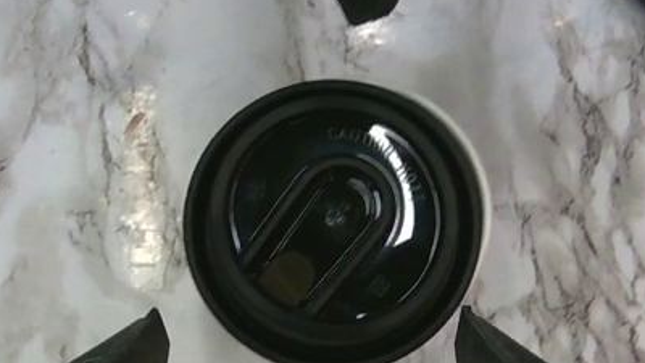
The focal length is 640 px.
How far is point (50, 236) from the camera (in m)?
0.289
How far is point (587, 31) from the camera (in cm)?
30.5
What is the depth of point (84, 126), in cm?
29.5
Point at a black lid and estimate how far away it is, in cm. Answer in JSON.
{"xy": [332, 212], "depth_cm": 18.2}
